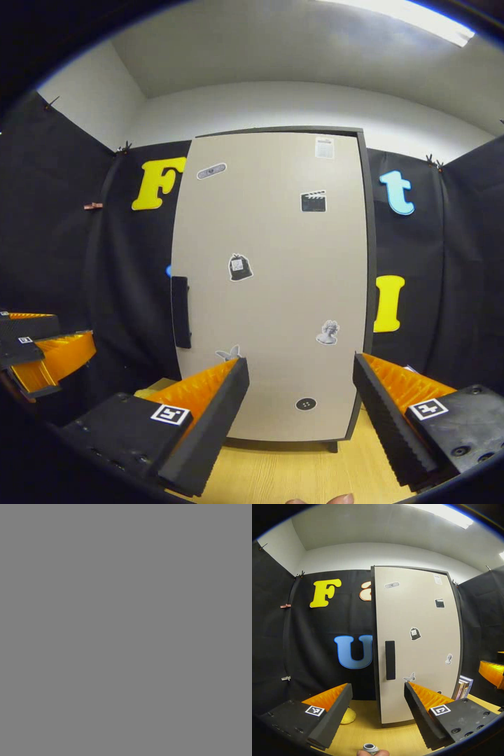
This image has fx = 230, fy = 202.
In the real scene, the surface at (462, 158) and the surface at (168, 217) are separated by 142 cm, point to point.
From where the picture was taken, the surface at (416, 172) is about 87 cm away.
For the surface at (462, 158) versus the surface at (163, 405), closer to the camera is the surface at (163, 405).
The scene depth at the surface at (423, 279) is 79 cm.
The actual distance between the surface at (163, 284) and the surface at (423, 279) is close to 112 cm.
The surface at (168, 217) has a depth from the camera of 87 cm.
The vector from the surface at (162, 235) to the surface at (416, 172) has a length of 125 cm.
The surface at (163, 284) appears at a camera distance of 83 cm.
